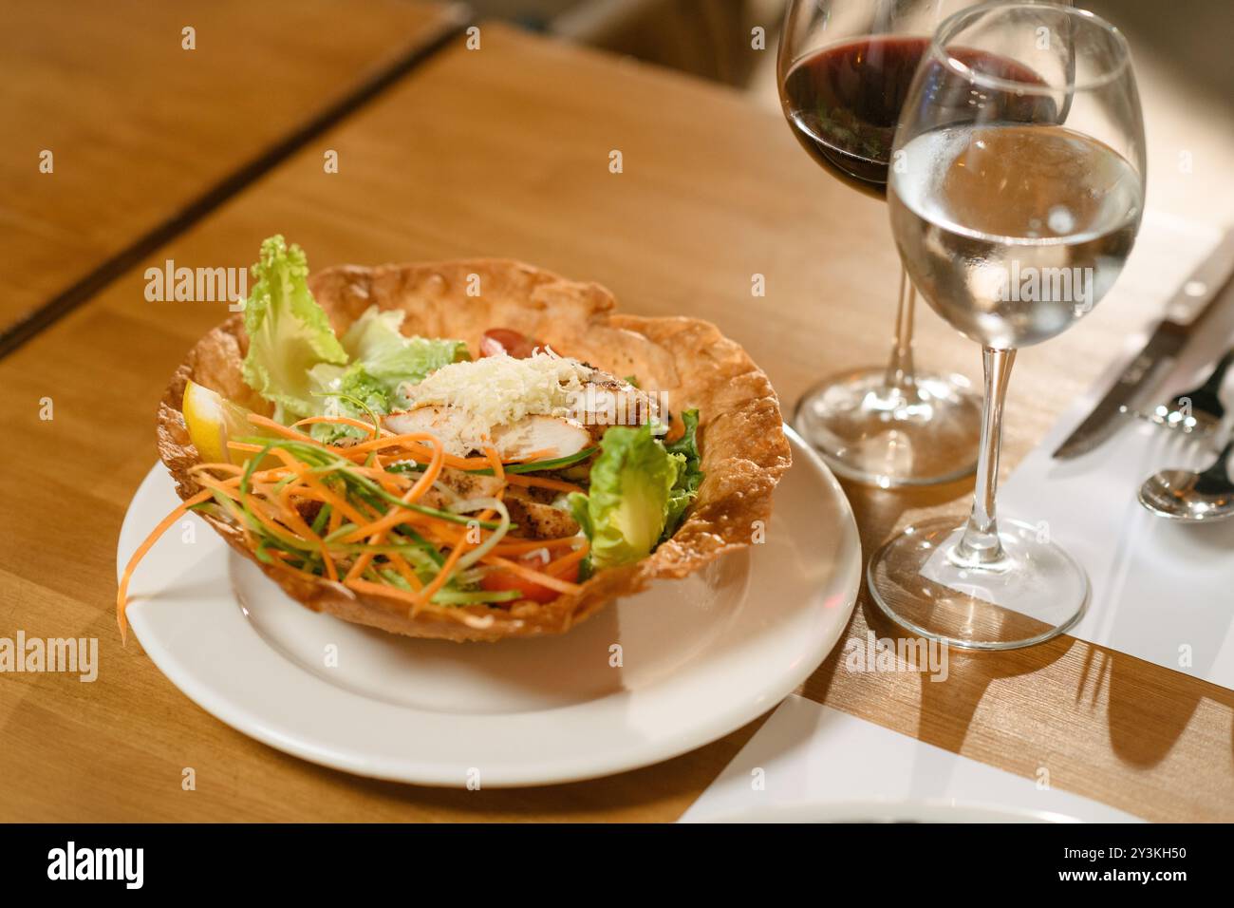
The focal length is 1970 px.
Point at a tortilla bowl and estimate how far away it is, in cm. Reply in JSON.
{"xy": [572, 333], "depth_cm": 77.9}
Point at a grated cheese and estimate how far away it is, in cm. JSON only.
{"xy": [502, 389], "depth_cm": 70.1}
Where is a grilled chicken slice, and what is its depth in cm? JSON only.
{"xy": [500, 435], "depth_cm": 70.1}
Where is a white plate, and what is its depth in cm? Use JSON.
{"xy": [507, 682], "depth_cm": 65.4}
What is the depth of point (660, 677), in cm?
65.4
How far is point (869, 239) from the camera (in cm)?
93.5
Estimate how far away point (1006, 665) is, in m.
0.680
